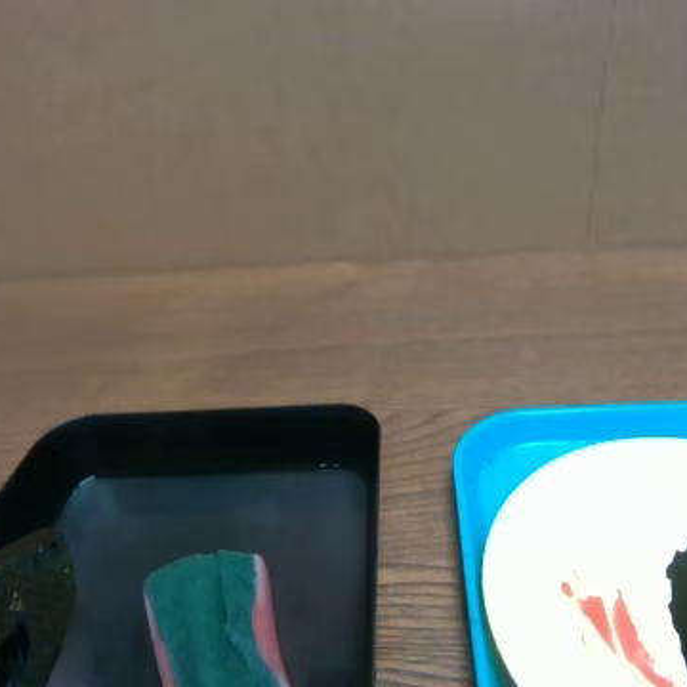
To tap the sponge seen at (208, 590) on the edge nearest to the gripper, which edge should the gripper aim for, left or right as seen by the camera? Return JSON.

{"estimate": "right"}

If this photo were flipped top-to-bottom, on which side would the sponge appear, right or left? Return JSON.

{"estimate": "left"}

